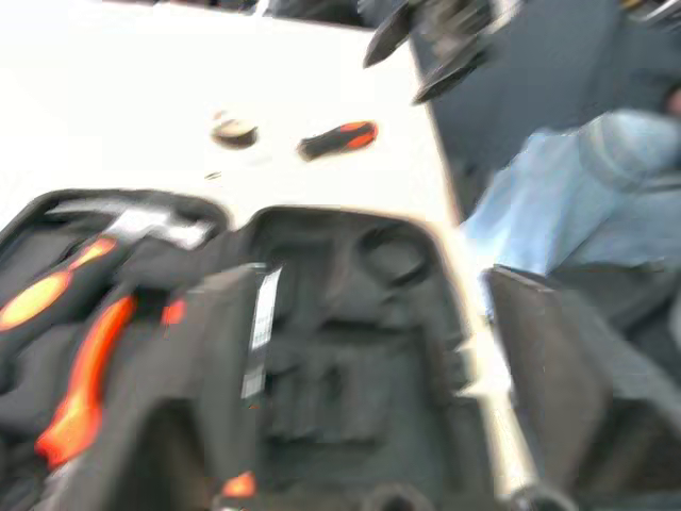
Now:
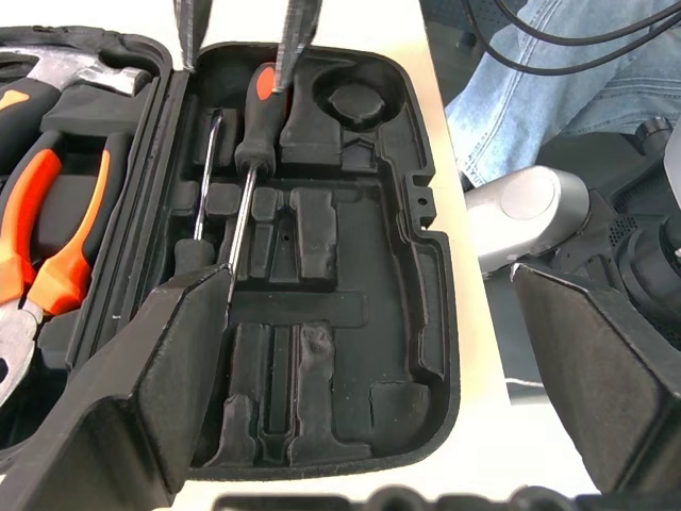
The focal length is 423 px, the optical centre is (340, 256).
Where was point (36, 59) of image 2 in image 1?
[116, 214]
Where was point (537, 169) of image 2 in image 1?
hidden
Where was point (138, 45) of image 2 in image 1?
[203, 206]
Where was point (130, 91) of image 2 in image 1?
[198, 244]
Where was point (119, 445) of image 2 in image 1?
on the gripper
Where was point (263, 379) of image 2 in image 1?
out of view
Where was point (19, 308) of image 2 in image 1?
hidden
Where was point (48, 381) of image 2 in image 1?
out of view
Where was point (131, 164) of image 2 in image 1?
hidden
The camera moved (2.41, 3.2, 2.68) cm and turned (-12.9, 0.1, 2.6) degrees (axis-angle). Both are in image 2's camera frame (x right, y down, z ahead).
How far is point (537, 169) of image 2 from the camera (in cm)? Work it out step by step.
Match in image 1: hidden, so can't triangulate
Depth by eye ≈ 40.2 cm
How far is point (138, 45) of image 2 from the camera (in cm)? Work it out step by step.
Match in image 1: (203, 206)
Lens distortion: small
Corrected for the turn = (203, 206) rotated by (12.9, -0.1, -2.6) degrees = (190, 112)
Disparity in y = 112 - 45 = 67 px
Pixels from centre = 112 - 256 = -144 px
Depth = (focal length * move down - pixels from centre * move ahead) / disparity = (423 * 3.2 - (-144) * 2.68) / 67 = (1353.6 - (-385.92)) / 67 = 1739.52 / 67 = 26.0 cm
